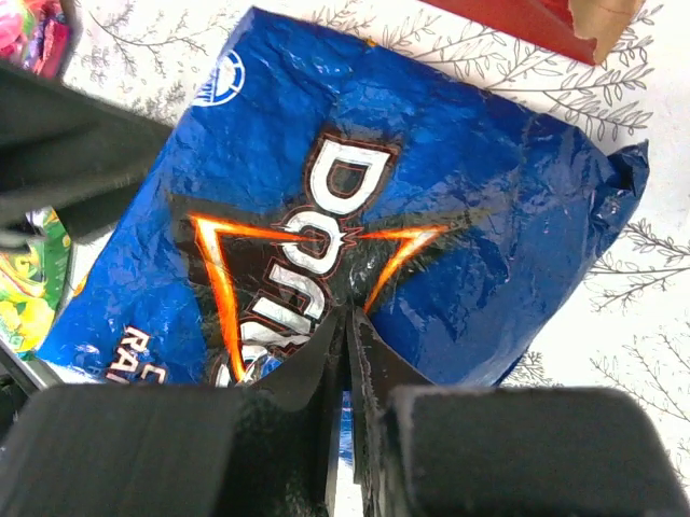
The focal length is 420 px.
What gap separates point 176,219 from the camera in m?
0.140

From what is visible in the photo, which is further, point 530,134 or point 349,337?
point 530,134

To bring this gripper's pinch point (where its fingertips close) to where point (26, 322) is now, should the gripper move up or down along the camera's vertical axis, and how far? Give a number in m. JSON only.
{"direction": "down", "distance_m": 0.030}

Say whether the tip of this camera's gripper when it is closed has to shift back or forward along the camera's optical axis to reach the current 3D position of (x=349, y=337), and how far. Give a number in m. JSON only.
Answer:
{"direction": "back", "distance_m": 0.038}

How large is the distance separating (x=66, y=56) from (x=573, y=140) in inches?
13.98

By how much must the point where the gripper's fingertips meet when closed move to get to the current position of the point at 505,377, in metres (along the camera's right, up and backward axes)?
(0.060, -0.025, -0.010)

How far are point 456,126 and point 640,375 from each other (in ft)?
0.356

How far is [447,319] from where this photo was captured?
0.429 ft

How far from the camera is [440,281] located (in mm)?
132

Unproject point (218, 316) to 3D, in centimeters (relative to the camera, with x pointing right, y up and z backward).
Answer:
(-4.2, -1.7, -13.7)

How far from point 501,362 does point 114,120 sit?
0.574 feet

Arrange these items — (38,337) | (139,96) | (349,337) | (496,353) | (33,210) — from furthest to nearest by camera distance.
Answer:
(38,337) → (139,96) → (33,210) → (496,353) → (349,337)

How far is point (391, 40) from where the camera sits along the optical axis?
0.603 ft

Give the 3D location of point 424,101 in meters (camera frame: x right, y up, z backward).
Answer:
(0.027, 0.057, -0.148)

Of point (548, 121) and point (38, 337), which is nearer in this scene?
point (548, 121)

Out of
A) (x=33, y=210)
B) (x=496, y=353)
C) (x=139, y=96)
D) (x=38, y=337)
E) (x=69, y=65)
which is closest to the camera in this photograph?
(x=496, y=353)

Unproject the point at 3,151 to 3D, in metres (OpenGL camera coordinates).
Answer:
(-0.128, 0.042, -0.155)

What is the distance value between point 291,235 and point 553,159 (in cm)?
8.8

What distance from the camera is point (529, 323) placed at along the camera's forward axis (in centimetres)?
13.5

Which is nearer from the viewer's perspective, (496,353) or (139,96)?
(496,353)

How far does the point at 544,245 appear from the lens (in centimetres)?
13.1

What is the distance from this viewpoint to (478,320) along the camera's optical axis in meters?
0.131

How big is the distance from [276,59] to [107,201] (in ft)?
0.472

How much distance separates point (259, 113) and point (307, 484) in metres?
0.127

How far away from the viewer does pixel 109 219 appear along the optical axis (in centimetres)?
24.0

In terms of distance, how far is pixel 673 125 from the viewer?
0.136 m

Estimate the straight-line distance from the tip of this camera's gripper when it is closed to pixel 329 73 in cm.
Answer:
9.0
